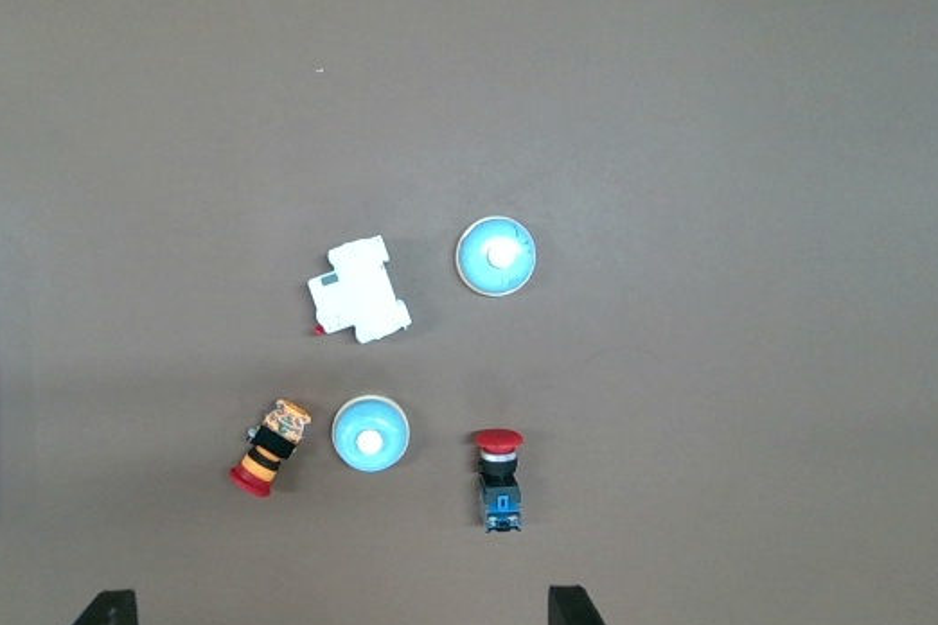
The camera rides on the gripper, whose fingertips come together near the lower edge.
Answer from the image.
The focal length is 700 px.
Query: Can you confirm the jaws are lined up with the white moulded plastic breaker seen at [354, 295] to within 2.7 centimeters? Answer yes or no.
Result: no
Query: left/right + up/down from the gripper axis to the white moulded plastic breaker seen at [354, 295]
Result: 1.2 centimeters to the left, then 5.6 centimeters up
